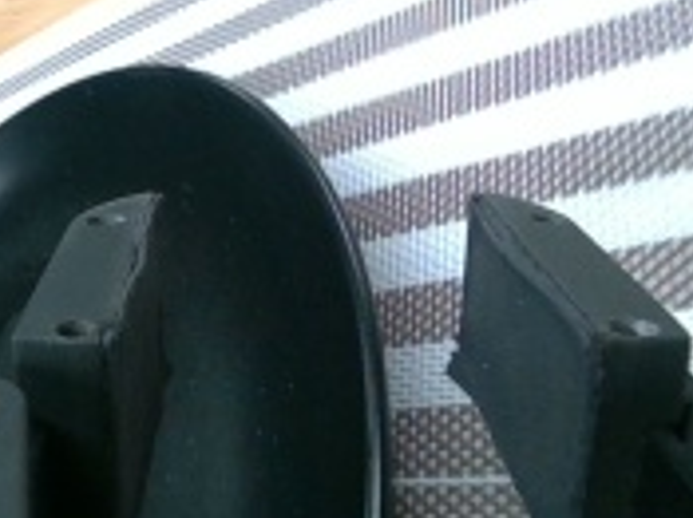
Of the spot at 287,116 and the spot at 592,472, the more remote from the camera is the spot at 287,116.
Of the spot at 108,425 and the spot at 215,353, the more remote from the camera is the spot at 215,353.
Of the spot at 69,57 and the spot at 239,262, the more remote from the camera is the spot at 69,57.
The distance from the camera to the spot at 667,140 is 14.3cm.
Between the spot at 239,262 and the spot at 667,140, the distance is 8.2cm.
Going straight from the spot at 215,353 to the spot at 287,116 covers 6.0cm.
